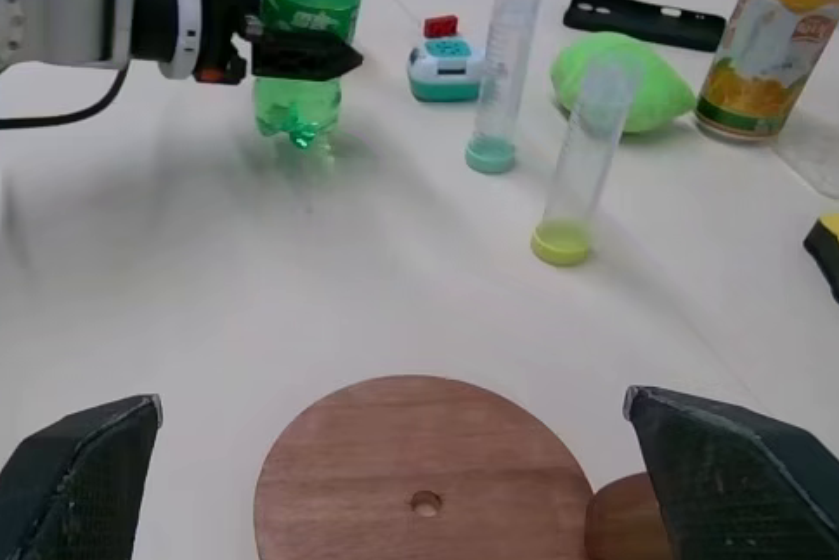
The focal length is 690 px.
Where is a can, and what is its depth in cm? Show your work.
Location: (760, 44)
Endpoints: (728, 24), (814, 67)
Span in the image = sqrt((814 - 728)**2 + (67 - 24)**2) = 96 px
Physical span ~ 6.4 cm
Depth = focal length * physical span / span in the image = 690 * 6.4 / 96 = 46.0 cm
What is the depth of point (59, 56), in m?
0.370
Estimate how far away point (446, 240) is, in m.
0.424
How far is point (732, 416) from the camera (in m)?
0.081
